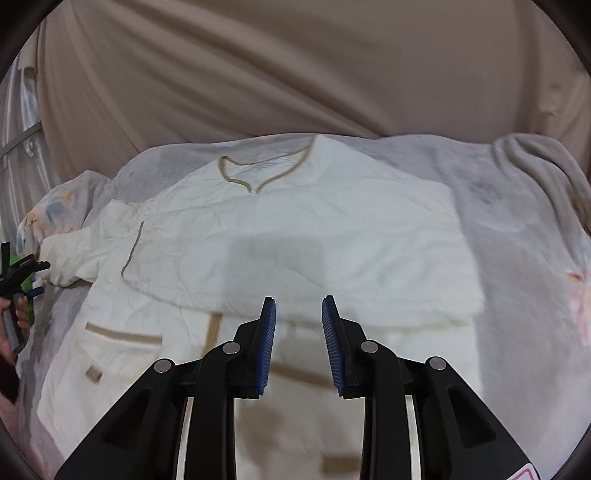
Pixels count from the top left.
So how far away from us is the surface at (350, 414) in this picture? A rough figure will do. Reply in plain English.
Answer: The depth is 5 inches.
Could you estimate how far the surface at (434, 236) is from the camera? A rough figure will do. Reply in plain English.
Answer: Approximately 10 inches.
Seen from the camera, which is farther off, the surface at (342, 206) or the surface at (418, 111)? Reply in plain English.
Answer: I think the surface at (418, 111).
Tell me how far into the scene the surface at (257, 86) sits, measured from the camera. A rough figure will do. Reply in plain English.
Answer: It's 13 inches away.
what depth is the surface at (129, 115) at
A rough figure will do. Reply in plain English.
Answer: The surface at (129, 115) sits about 15 inches away.
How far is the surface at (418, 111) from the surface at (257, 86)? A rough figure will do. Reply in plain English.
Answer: About 12 inches.
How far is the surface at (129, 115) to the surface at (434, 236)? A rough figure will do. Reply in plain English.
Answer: 26 inches
